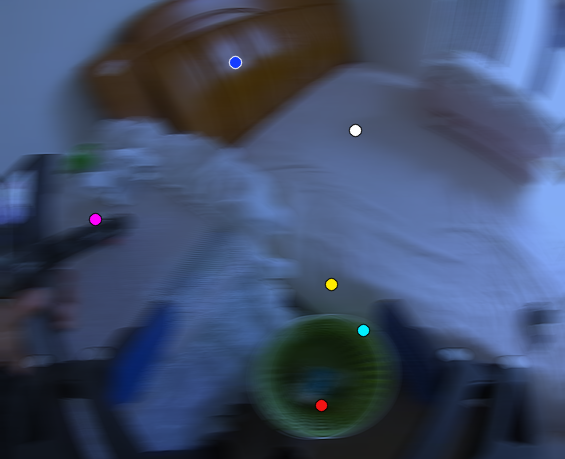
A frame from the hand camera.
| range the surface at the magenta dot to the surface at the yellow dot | 507 mm |
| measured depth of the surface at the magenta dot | 303 mm |
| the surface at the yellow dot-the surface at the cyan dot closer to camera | The surface at the cyan dot |
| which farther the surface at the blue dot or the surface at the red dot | The surface at the blue dot |
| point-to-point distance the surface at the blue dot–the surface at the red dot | 1045 mm |
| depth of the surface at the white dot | 866 mm |
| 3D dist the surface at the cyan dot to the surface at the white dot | 725 mm |
